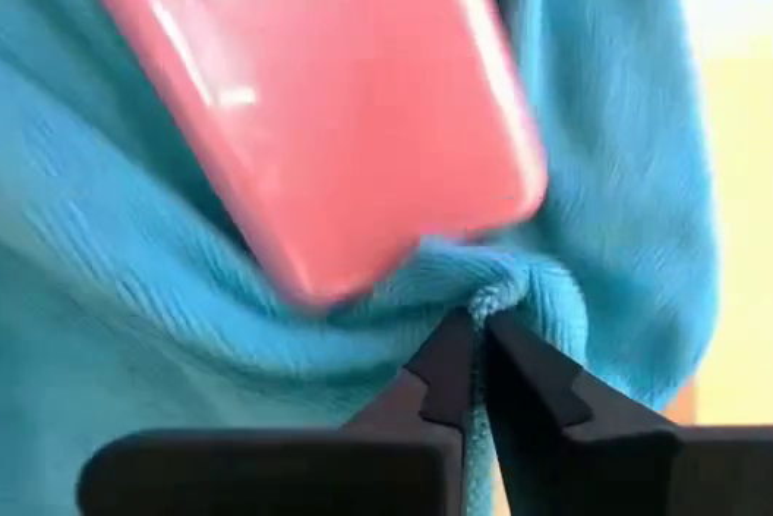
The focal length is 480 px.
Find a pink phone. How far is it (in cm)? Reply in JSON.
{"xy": [341, 90], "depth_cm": 10.2}
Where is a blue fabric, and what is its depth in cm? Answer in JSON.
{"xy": [139, 334], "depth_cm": 11.2}
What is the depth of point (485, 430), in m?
0.097
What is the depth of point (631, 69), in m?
0.121
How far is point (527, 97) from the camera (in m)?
0.119
